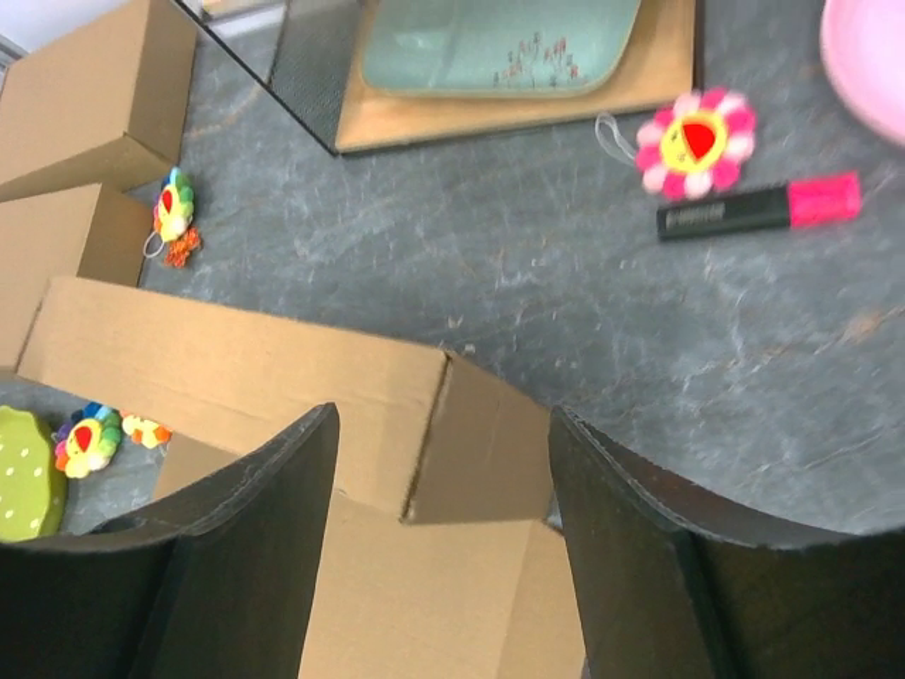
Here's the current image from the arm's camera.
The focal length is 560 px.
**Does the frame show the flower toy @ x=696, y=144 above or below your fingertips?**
Above

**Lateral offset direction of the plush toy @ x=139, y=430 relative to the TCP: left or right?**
left

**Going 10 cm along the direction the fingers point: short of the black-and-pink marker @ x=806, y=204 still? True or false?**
True

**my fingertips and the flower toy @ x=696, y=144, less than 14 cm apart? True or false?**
False

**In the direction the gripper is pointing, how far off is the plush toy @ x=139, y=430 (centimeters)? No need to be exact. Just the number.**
18

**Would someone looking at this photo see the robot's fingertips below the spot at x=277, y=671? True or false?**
False

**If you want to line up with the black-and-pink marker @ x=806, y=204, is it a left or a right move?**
right

